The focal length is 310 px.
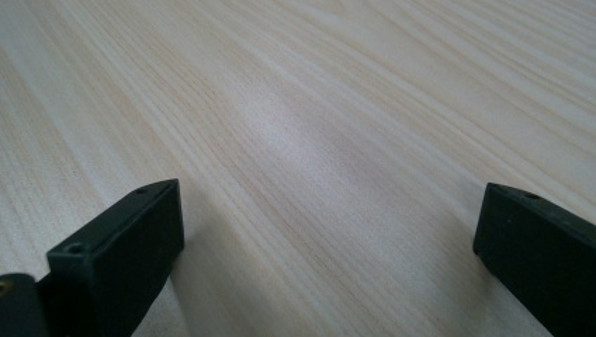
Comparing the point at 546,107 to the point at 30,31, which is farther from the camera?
the point at 30,31

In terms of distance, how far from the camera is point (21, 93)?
127 mm

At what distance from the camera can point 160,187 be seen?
0.07m

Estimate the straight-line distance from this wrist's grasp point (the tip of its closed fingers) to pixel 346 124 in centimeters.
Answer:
2.7

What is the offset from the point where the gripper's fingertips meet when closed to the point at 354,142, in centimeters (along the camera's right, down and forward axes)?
(1.3, -1.6, 0.3)

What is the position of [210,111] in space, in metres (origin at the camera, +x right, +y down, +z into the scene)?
(-0.035, -0.023, 0.122)

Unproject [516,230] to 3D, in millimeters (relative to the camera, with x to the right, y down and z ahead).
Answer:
(51, 15, 70)

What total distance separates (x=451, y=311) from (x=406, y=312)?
0.52 inches

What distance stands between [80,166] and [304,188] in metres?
0.08

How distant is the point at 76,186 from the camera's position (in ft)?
0.35

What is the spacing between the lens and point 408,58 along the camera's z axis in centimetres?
13.5

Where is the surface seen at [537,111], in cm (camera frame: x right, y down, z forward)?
(9.6, -2.3, 12.2)

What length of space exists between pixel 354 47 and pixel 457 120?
0.180ft

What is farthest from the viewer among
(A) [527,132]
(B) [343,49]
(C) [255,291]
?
(B) [343,49]

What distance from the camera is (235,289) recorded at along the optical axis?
91mm

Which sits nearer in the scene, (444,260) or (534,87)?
(444,260)

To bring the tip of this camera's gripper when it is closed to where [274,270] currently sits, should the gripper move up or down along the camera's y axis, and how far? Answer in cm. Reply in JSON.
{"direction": "down", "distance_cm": 2.5}

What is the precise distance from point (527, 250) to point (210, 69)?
0.13m

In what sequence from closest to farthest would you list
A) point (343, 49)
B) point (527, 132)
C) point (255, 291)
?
point (255, 291) → point (527, 132) → point (343, 49)

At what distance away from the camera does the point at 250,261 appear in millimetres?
95

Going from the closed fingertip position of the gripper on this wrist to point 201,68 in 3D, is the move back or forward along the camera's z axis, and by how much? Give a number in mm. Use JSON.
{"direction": "forward", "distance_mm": 21}

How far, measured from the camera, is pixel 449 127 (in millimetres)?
118

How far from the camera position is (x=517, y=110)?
12.2cm

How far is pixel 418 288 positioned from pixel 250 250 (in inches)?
2.05

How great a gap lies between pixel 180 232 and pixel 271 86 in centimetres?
7.0

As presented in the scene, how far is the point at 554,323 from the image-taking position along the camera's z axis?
0.06 meters

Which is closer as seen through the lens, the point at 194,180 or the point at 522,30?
the point at 194,180
